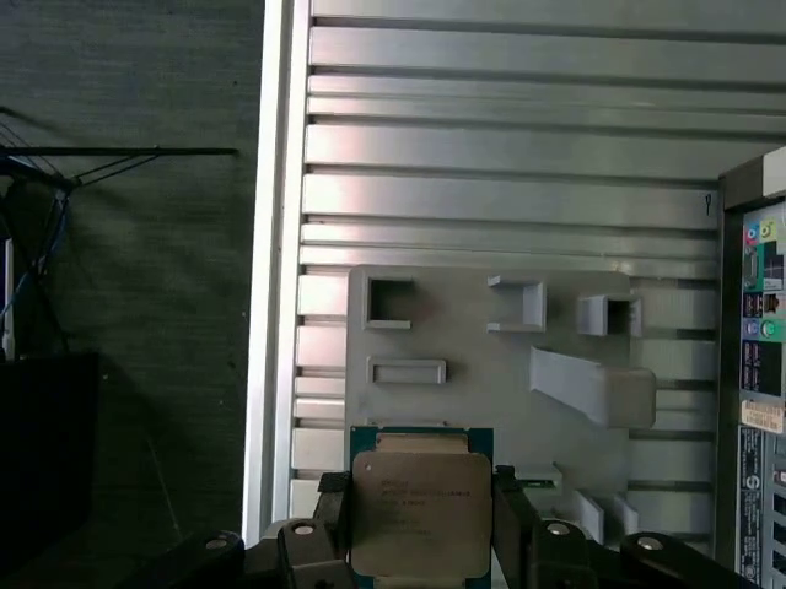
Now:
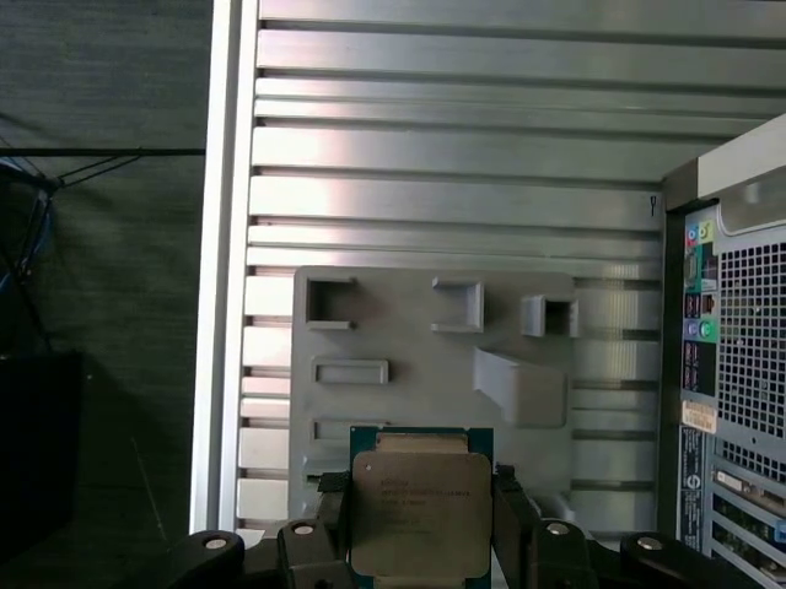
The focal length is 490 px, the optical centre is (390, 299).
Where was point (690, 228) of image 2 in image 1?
[750, 227]
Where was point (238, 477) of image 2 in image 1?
[291, 478]
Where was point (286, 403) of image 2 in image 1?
[341, 403]
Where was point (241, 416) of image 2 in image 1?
[294, 417]
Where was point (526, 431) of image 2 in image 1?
[582, 431]
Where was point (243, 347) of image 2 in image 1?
[296, 347]
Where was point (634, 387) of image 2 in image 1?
[690, 386]
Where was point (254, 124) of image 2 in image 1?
[307, 122]
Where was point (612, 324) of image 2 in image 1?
[666, 323]
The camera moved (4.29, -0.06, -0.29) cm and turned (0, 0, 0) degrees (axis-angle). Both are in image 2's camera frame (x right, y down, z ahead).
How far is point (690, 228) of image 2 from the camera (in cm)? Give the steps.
In image 1: (750, 227)
Lens distortion: small
With the camera's turn undone = (750, 227) rotated by (0, 0, 0) degrees = (750, 227)
Shift in x = 750 - 690 = 60 px
Pixels from centre = 750 - 390 = 360 px
Depth = (focal length × move right - pixels from centre × move ahead) / shift = (490 × 4.29 - 360 × (-0.29)) / 60 = (2102.1 - (-104.4)) / 60 = 2206.5 / 60 = 36.8 cm
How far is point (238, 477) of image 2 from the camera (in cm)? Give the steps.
In image 1: (291, 478)
Lens distortion: small
With the camera's turn undone = (291, 478) rotated by (0, 0, 0) degrees = (291, 478)
Shift in x = 291 - 238 = 53 px
Pixels from centre = 291 - 390 = -99 px
Depth = (focal length × move right - pixels from centre × move ahead) / shift = (490 × 4.29 - (-99) × (-0.29)) / 53 = (2102.1 - 28.71) / 53 = 2073.39 / 53 = 39.1 cm
